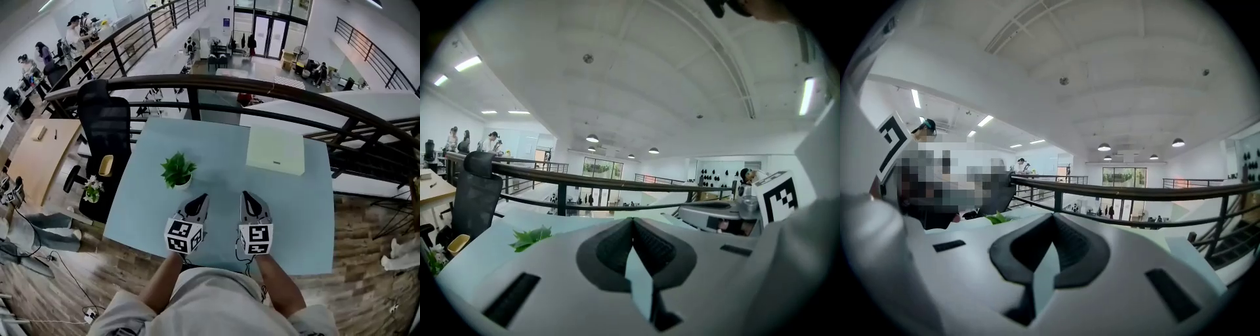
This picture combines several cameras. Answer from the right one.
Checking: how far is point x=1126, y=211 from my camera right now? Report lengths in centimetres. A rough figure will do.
641 centimetres.
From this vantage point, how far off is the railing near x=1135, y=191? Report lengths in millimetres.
489 millimetres.
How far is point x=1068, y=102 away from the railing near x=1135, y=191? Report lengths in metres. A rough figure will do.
3.77 metres.
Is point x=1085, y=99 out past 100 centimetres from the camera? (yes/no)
Yes.
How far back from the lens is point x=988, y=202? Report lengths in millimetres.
930 millimetres.
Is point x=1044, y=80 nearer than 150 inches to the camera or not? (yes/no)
Yes.
